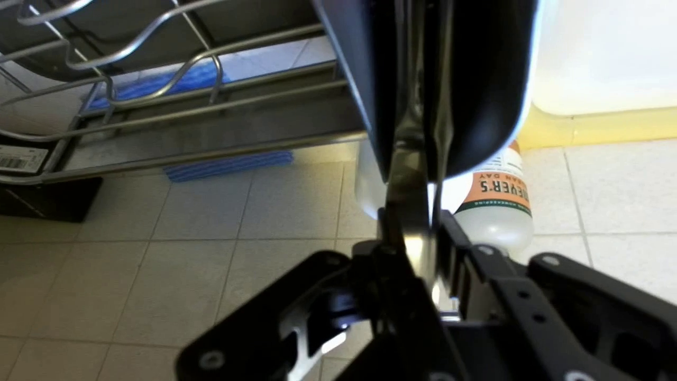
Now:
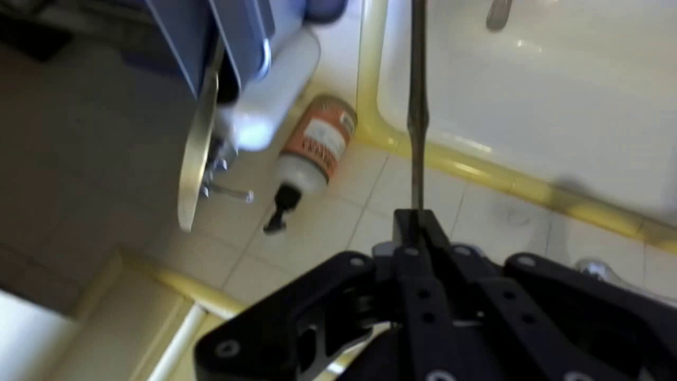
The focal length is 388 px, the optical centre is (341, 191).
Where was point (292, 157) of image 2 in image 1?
[478, 210]
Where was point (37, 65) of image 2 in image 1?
[76, 227]
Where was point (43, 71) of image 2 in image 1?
[86, 232]
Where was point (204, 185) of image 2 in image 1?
hidden
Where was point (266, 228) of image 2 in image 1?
hidden
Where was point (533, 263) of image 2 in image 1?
on the gripper
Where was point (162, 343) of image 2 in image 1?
out of view
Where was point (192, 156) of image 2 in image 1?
hidden
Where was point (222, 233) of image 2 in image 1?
hidden
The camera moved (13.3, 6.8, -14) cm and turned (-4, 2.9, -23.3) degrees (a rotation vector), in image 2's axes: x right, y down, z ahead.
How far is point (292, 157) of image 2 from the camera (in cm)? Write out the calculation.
In image 1: (478, 210)
Lens distortion: small
Corrected for the turn = (478, 210) rotated by (4, -2.9, 23.3) degrees = (443, 231)
Disparity in x = 443 − 292 = 151 px
Pixels from centre = 443 − 341 = 102 px
Depth = (focal length × move right − pixels from centre × move ahead) ÷ disparity = (388 × 13.3 − 102 × (-14)) ÷ 151 = (5160.4 − (-1428)) ÷ 151 = 6588.4 ÷ 151 = 43.6 cm
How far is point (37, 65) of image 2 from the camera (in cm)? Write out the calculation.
In image 1: (76, 227)
Lens distortion: small
Corrected for the turn = (76, 227) rotated by (4, -2.9, 23.3) degrees = (58, 85)
Disparity in x = 58 − 37 = 21 px
Pixels from centre = 58 − 341 = -283 px
Depth = (focal length × move right − pixels from centre × move ahead) ÷ disparity = (388 × 13.3 − (-283) × (-14)) ÷ 21 = (5160.4 − 3962) ÷ 21 = 1198.4 ÷ 21 = 57.1 cm
